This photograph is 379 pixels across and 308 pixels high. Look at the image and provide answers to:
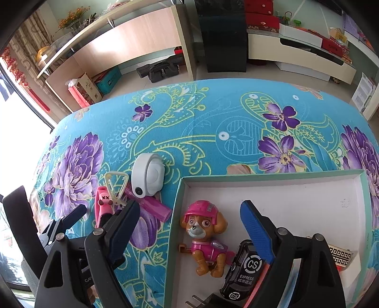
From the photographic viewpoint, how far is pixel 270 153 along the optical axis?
177 mm

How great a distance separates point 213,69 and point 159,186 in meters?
1.141

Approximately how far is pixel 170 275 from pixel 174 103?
0.848 ft

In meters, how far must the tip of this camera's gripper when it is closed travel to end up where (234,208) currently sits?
0.062

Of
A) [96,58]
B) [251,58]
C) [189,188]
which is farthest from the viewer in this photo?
[96,58]

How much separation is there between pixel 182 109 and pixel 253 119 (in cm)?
11.8

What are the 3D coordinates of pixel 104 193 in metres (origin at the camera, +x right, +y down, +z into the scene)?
(-0.110, 0.039, 0.163)

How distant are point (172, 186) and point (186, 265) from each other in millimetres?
104

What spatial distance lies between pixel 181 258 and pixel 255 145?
6.86 inches

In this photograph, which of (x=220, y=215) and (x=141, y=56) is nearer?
(x=220, y=215)

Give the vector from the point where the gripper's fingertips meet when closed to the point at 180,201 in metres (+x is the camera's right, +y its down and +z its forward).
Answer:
(-0.010, 0.006, 0.026)

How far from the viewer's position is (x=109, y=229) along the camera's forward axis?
7.1 centimetres

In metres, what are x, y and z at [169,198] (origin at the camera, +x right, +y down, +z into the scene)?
(-0.025, 0.046, 0.184)

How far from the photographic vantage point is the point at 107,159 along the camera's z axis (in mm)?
233

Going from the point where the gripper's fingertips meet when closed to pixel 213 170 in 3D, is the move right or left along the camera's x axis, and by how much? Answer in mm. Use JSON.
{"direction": "right", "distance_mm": 32}

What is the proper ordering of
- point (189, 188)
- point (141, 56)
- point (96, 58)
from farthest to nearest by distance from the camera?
point (141, 56)
point (96, 58)
point (189, 188)

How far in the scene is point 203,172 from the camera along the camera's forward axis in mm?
189

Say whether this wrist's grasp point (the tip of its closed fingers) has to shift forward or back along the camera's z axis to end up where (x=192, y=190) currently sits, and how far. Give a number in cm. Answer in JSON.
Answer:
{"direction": "forward", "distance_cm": 4.7}

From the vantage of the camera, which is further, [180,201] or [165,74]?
[165,74]

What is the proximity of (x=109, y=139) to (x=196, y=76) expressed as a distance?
102.0 centimetres

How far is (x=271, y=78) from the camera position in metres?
0.874

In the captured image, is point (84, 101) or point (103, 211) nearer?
point (103, 211)

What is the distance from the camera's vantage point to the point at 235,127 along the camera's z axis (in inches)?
8.02

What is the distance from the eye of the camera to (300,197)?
140 mm

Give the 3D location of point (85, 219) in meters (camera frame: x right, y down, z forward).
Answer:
(-0.179, 0.097, 0.190)

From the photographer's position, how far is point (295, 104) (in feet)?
0.647

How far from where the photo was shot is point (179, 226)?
0.149 meters
